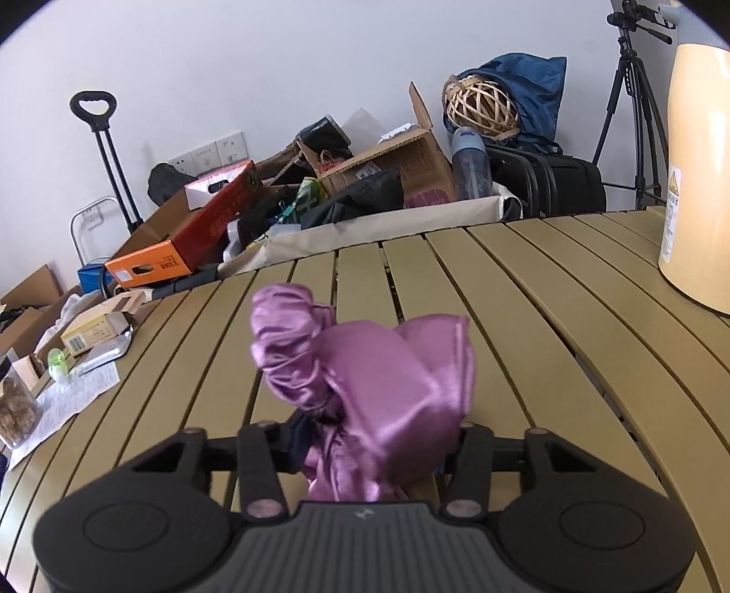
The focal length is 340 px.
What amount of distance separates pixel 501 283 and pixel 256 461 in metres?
0.292

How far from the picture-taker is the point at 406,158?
0.546 metres

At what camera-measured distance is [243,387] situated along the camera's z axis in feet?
0.836

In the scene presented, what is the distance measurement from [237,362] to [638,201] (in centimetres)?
114.1

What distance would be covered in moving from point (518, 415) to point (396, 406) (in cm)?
13.0

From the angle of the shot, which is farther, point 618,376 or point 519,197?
point 519,197

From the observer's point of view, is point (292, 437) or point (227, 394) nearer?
point (292, 437)

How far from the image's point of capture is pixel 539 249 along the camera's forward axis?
0.355 metres

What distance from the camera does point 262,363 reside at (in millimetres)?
95

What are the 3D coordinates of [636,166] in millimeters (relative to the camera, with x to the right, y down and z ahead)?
(995, -600, 842)

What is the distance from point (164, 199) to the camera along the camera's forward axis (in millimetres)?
786

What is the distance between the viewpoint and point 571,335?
224 millimetres

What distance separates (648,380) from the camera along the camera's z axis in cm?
16.7

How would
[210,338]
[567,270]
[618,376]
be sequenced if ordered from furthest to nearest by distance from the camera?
[210,338] > [567,270] > [618,376]

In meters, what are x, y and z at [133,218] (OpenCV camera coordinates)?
(-0.648, -0.307, 0.743)

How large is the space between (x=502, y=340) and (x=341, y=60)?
0.917 meters

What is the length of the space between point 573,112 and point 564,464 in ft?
3.935

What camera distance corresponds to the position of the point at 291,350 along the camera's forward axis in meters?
0.096

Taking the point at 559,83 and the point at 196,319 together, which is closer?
the point at 196,319

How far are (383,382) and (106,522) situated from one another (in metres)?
0.074

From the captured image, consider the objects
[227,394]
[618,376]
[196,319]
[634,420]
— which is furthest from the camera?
[196,319]

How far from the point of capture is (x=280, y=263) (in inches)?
18.65

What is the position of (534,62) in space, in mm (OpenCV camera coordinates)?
(441, -701, 601)
